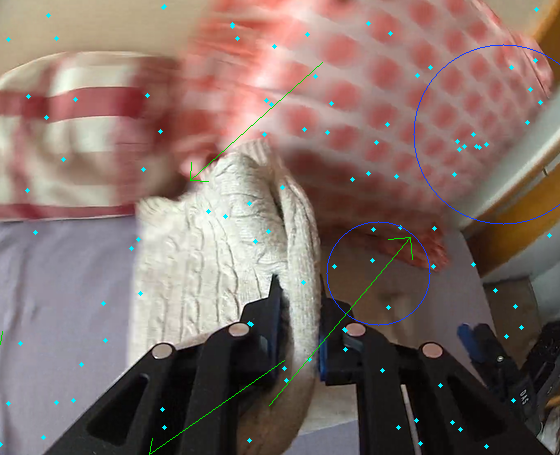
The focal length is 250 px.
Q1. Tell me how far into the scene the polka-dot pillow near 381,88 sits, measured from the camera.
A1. ~7.1 in

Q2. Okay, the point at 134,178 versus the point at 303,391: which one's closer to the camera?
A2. the point at 303,391

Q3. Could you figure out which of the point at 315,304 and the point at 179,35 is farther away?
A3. the point at 179,35

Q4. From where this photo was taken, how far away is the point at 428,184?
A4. ~11.5 in

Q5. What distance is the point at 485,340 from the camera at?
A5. ~5.8 in

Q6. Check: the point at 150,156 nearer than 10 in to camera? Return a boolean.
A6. true

